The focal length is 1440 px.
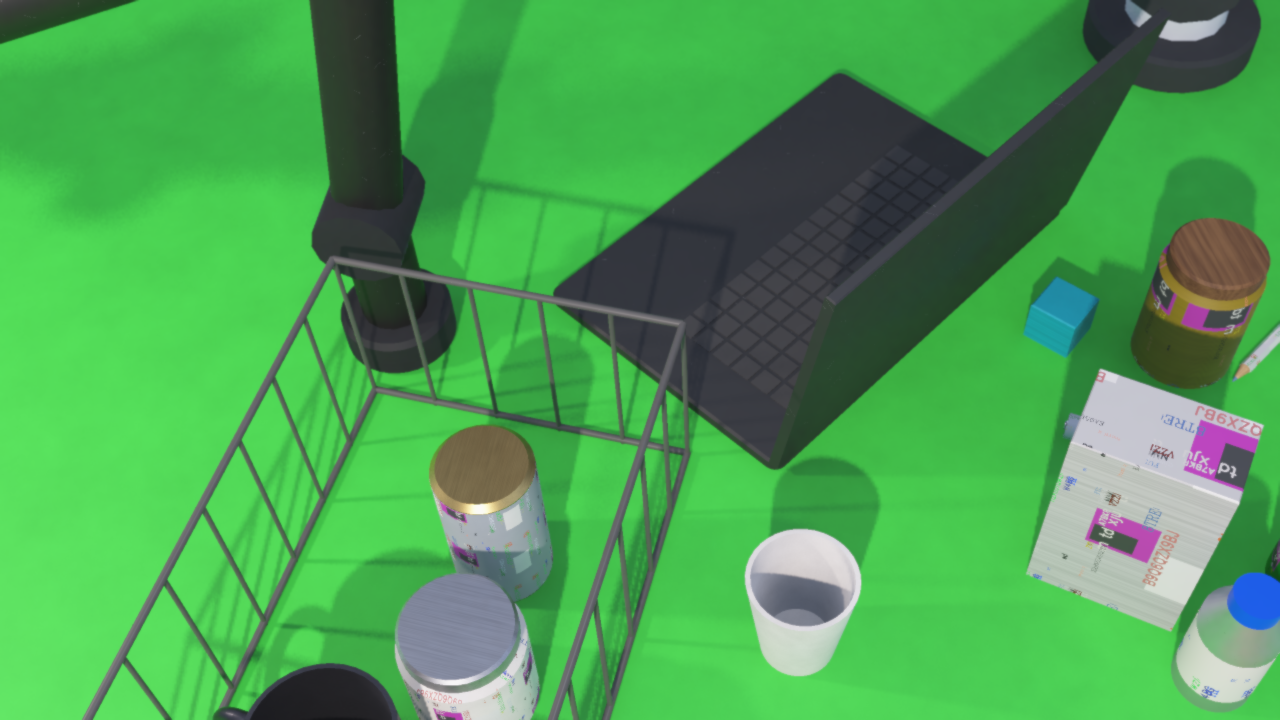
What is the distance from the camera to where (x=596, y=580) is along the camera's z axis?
0.80m

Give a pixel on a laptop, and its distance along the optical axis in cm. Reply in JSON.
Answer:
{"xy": [817, 229], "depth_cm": 113.5}

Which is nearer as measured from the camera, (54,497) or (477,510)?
(477,510)

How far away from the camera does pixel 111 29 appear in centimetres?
134.7

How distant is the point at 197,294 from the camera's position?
44.89 inches

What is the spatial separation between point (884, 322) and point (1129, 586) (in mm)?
227

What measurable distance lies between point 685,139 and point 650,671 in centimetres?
48.9

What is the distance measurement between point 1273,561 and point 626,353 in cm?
46.3

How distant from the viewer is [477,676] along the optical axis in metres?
0.82

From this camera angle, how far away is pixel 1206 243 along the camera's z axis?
0.97m

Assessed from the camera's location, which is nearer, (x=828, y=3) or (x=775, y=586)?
(x=775, y=586)

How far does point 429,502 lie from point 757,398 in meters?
0.24

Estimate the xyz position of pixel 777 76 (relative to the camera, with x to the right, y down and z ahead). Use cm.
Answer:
(12.1, -24.9, 126.5)

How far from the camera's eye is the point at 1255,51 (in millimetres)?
1257

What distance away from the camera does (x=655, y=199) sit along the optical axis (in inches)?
46.49

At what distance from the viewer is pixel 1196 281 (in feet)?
3.14

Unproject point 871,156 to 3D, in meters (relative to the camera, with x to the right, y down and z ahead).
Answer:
(0.190, -0.167, 1.183)

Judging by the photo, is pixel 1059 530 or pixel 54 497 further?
pixel 54 497
